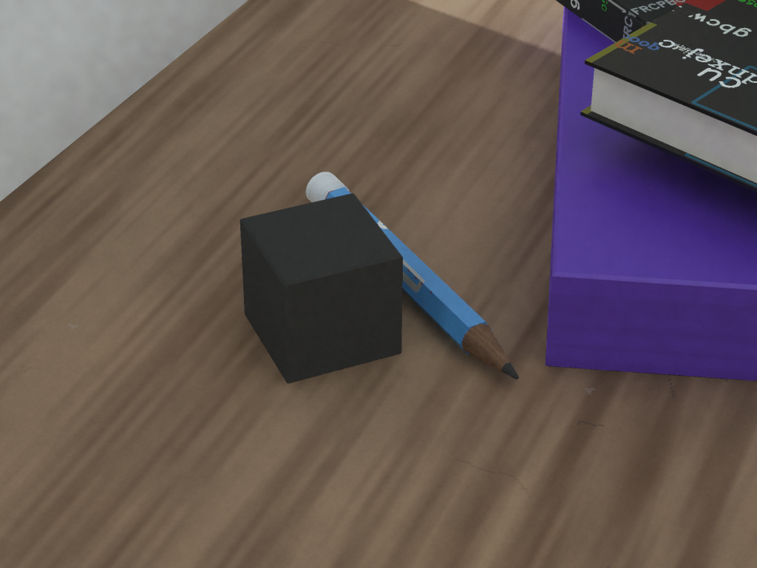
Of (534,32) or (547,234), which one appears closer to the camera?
(547,234)

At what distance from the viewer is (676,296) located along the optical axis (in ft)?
1.27

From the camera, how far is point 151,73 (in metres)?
0.51

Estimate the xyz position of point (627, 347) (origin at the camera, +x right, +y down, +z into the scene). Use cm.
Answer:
(5.6, 1.4, 39.7)

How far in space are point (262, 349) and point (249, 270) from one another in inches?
0.74

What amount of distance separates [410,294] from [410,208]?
4.5cm

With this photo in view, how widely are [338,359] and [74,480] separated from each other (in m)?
0.07

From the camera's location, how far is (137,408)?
1.281 feet

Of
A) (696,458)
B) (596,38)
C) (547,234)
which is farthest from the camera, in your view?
(596,38)

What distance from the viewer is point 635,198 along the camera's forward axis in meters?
0.41

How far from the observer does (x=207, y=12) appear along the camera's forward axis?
531mm

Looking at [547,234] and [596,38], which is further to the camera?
[596,38]

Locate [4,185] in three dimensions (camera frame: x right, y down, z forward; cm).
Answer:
(-9.8, -2.6, 45.8)

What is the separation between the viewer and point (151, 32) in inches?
19.87

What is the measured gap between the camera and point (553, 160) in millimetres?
476

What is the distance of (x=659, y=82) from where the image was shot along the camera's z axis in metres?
0.40

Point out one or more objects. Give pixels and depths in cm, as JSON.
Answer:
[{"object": "pencil", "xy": [430, 291], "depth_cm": 41.2}]

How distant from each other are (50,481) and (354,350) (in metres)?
0.07
